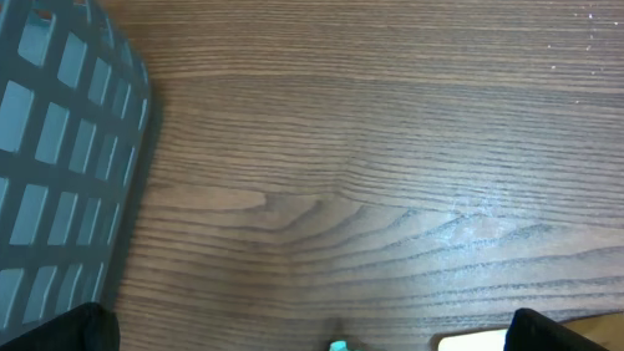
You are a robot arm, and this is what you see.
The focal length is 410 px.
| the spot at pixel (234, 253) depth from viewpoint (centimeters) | 28 |
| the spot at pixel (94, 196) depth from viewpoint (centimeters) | 21 |
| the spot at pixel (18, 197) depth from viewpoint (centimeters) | 16 |
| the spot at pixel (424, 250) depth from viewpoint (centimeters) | 26 |
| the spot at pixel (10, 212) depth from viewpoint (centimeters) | 16 |
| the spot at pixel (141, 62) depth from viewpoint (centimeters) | 25 |
